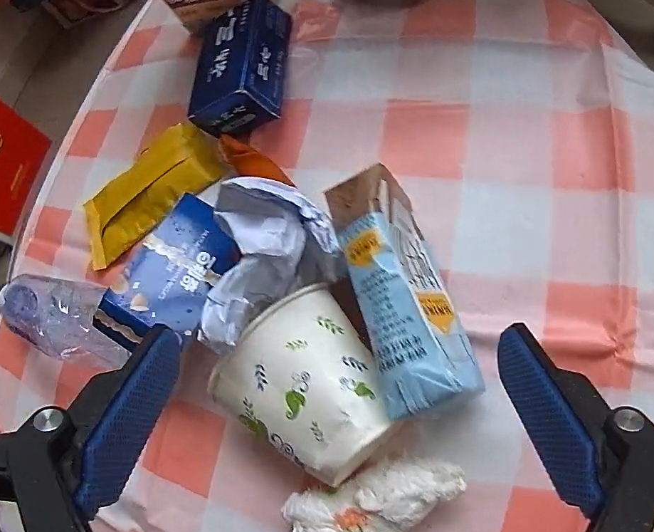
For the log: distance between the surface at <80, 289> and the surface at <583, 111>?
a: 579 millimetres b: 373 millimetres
b: 373 millimetres
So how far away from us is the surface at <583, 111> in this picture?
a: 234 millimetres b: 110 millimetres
a: 234 millimetres
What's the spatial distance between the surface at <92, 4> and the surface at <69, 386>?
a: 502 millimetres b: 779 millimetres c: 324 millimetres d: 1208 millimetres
d: 1208 millimetres
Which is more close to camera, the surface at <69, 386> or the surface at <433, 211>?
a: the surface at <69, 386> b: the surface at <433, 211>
b: the surface at <433, 211>
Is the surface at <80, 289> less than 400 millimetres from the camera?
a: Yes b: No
a: Yes
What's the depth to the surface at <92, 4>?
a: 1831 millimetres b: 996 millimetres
b: 996 millimetres
